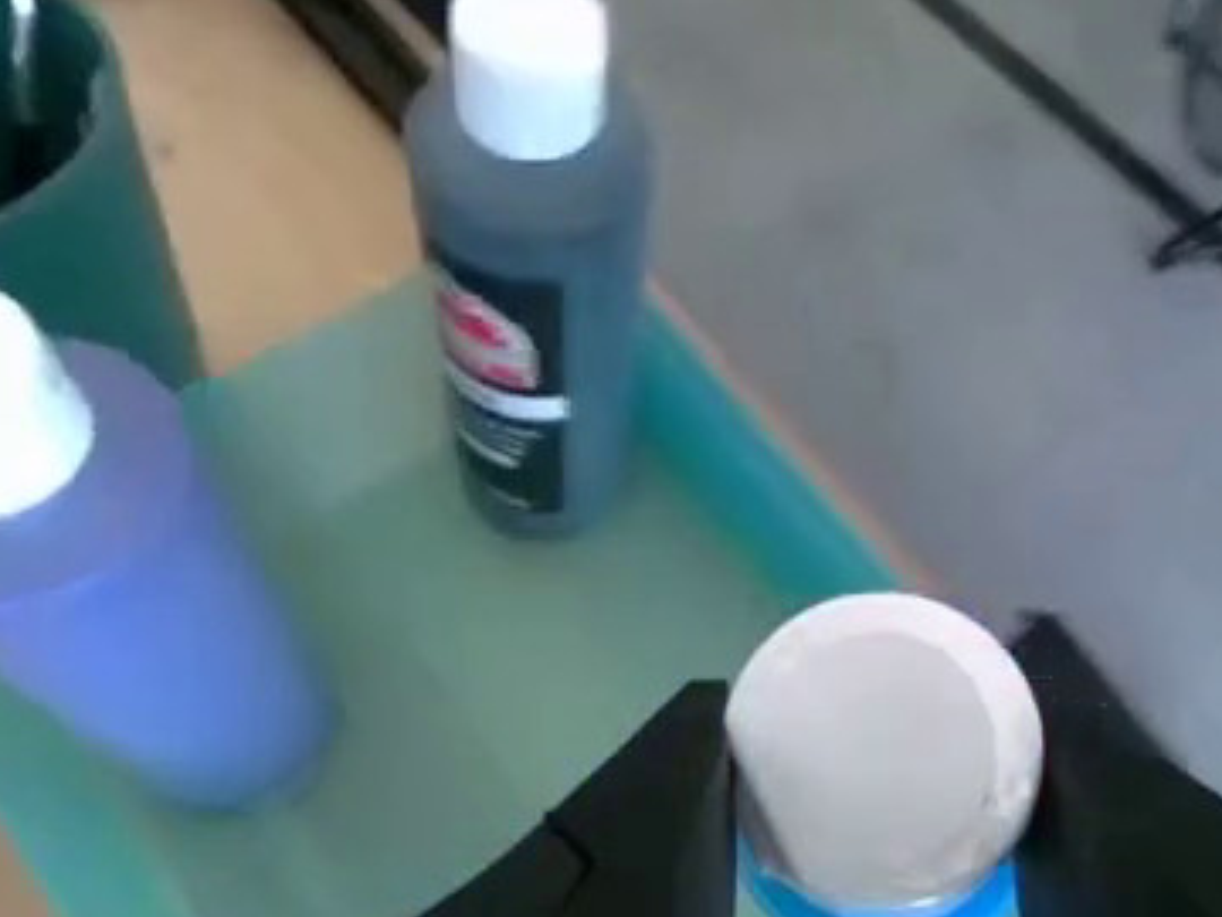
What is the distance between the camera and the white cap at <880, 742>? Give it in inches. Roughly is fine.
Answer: 4 inches.
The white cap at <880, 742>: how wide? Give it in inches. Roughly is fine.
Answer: 1 inch.
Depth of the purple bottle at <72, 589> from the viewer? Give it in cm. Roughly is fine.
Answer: 17 centimetres.
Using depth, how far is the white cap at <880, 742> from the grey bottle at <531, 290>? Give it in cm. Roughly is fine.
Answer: 16 centimetres.
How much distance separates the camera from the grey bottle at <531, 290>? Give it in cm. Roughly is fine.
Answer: 23 centimetres.
